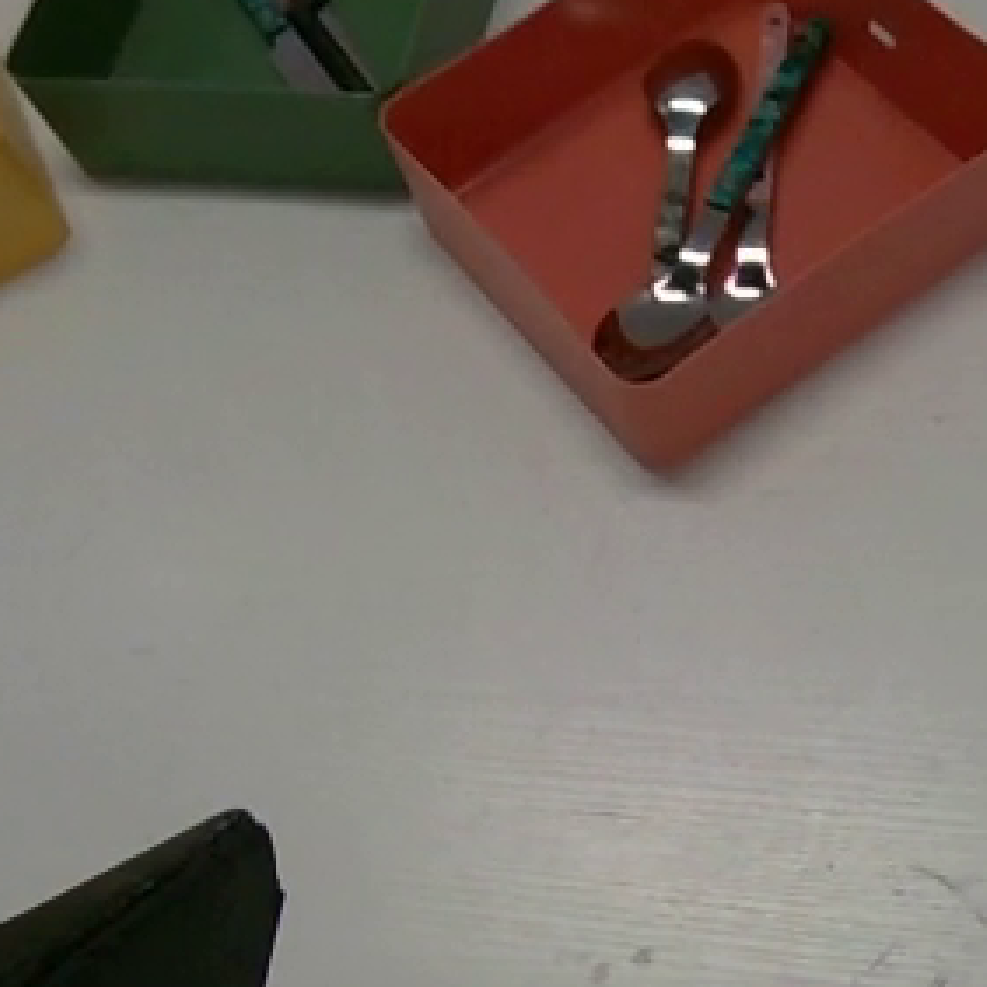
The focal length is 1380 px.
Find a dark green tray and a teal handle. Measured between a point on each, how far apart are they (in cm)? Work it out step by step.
Dark green tray: at (124, 19), depth ≈ 65.3 cm
Teal handle: at (810, 47), depth ≈ 58.7 cm
Gap across the image ≈ 32.8 cm
Depth gap = 65.3 − 58.7 = 6.6 cm
Distance = √(gap across the image² + depth gap²) = √(32.8² + 6.6²) = 33.5 cm
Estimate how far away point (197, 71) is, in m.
0.647
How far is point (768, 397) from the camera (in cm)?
53.8
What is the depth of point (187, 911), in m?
0.124
